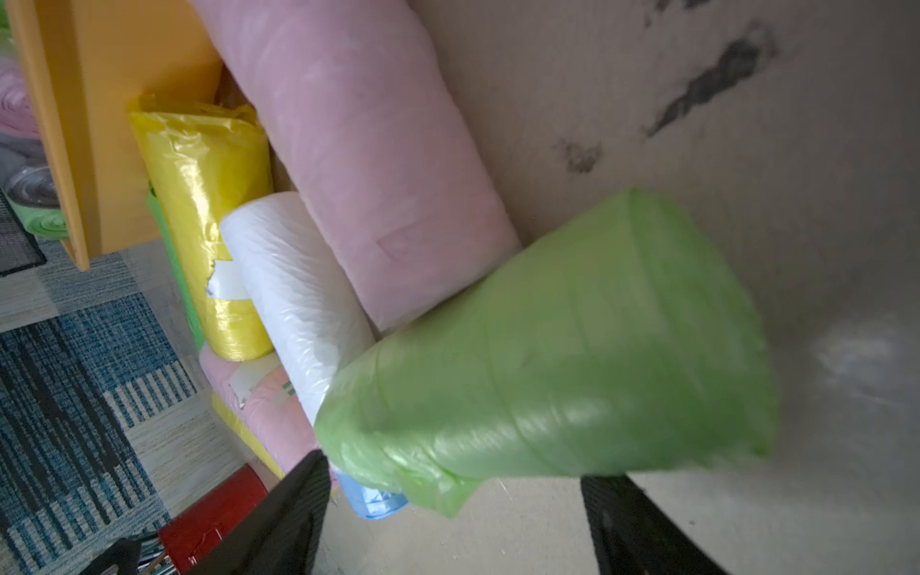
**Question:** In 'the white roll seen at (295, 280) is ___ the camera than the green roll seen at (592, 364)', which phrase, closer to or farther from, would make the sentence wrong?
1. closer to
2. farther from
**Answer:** 1

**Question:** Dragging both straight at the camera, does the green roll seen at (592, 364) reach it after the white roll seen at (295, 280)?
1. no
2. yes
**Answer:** 1

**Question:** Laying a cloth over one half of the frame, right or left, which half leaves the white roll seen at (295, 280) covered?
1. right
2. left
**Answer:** 2

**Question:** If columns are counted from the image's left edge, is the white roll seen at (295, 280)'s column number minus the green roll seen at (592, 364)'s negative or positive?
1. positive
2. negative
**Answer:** 2

